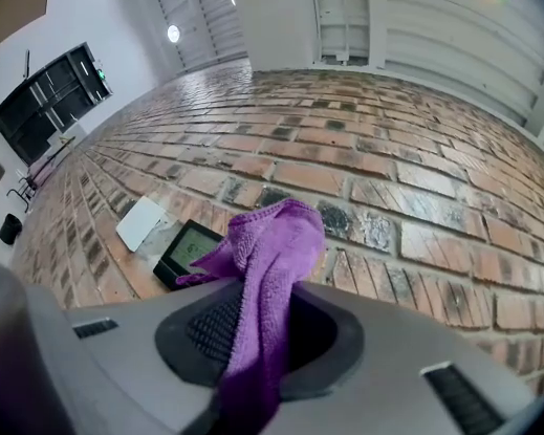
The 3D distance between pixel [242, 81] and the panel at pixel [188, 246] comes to 37 in.
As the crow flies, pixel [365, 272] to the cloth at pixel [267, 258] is 5 in.
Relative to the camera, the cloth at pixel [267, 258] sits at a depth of 4 in.
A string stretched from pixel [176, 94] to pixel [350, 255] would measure 60 in.
